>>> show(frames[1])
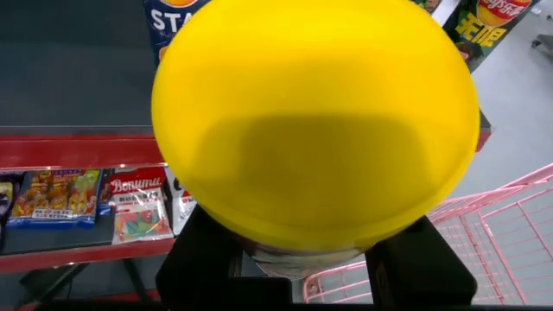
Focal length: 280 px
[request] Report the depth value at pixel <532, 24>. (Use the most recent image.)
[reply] 2.58 metres
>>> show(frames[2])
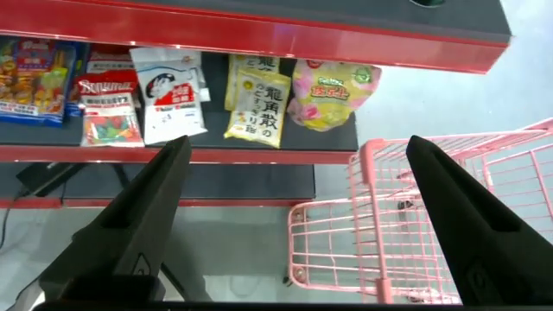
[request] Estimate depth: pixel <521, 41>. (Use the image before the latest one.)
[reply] 2.43 metres
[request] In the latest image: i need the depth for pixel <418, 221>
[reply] 1.18 metres
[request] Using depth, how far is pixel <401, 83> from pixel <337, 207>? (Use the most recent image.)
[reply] 0.81 metres
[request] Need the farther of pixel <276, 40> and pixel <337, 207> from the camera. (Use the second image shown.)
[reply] pixel <337, 207>
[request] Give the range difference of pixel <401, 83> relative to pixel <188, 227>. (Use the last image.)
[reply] 0.42 metres
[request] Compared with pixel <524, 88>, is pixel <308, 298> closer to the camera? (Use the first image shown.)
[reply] yes
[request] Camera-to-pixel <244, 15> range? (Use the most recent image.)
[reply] 0.28 metres
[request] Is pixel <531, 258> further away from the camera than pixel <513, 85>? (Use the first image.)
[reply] no
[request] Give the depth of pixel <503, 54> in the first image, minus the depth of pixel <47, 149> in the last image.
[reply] 1.70 metres
